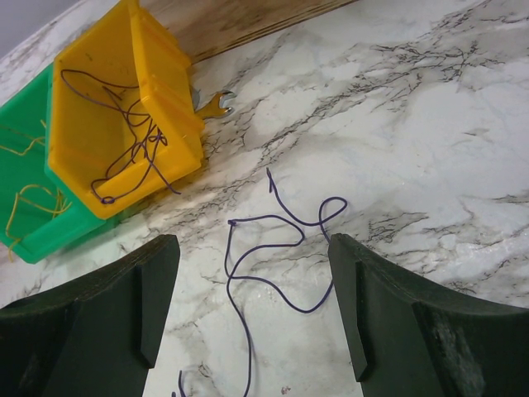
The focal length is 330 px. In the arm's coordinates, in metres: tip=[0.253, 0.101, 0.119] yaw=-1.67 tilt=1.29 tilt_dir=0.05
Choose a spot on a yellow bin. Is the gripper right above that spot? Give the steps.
Yellow bin: at (79, 132)
Where the gripper would land: (323, 275)
Error right in the image ~ -0.212 m
Error up in the image ~ 0.142 m
Image right, in the arm's axes = (cos(yaw), sin(yaw)) = (cos(-1.67), sin(-1.67)) = (-0.099, -0.995)
Image up, in the arm's axes = (-sin(yaw), cos(yaw)) = (0.995, -0.099)
Move = error right * image right + error up * image up = -0.212 * (-0.099, -0.995) + 0.142 * (0.995, -0.099) = (0.162, 0.197) m
Target = tip + move = (0.253, 0.101) + (0.162, 0.197) = (0.415, 0.298) m
Distance to move = sqrt(0.162**2 + 0.197**2) = 0.255 m
Lined up (within 0.02 m)? 0.255 >= 0.02, so no
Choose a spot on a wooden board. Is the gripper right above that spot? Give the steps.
Wooden board: at (208, 28)
Where the gripper would land: (323, 275)
Error right in the image ~ -0.104 m
Error up in the image ~ 0.277 m
Image right, in the arm's axes = (cos(yaw), sin(yaw)) = (cos(-1.67), sin(-1.67)) = (-0.099, -0.995)
Image up, in the arm's axes = (-sin(yaw), cos(yaw)) = (0.995, -0.099)
Move = error right * image right + error up * image up = -0.104 * (-0.099, -0.995) + 0.277 * (0.995, -0.099) = (0.286, 0.076) m
Target = tip + move = (0.253, 0.101) + (0.286, 0.076) = (0.539, 0.177) m
Distance to move = sqrt(0.286**2 + 0.076**2) = 0.296 m
Lined up (within 0.02 m)? 0.296 >= 0.02, so no
